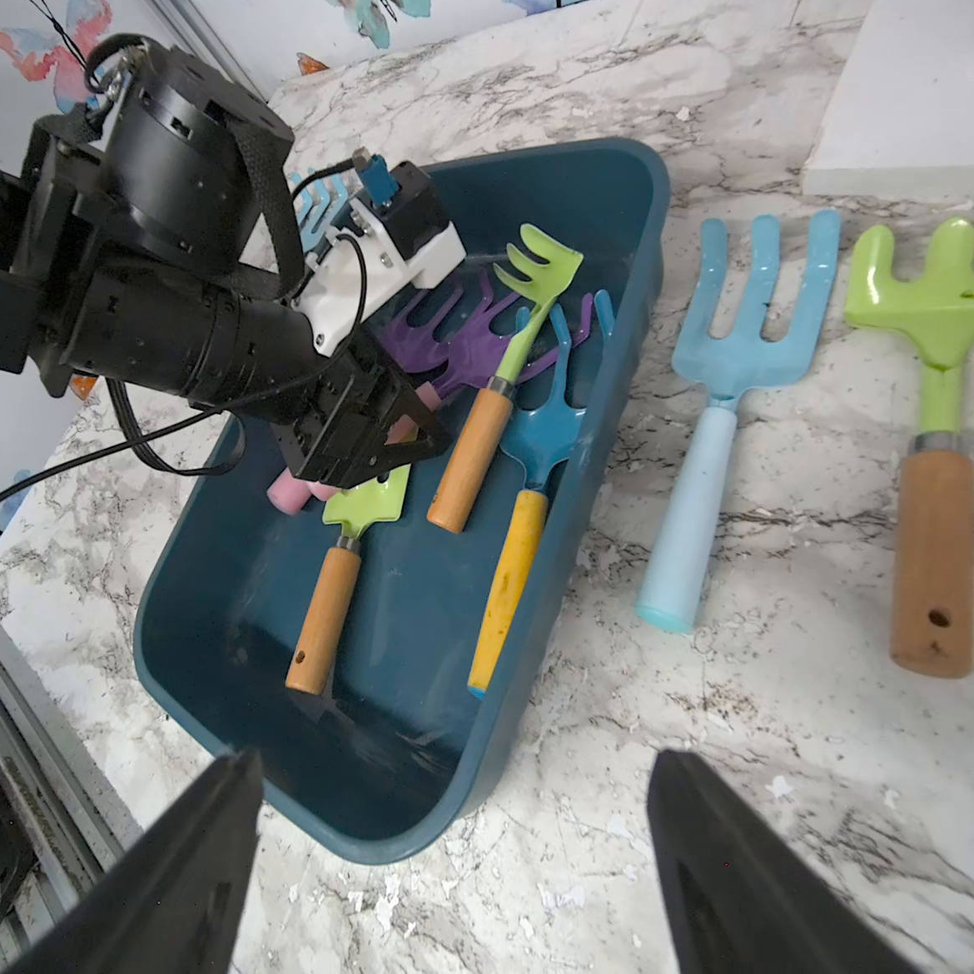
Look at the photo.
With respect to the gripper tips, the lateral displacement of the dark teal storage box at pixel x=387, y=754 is 2.8 cm to the left.
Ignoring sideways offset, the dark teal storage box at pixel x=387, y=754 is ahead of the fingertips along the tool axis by 13.8 cm.
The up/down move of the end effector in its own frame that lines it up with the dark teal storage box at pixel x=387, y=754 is 16.7 cm down.
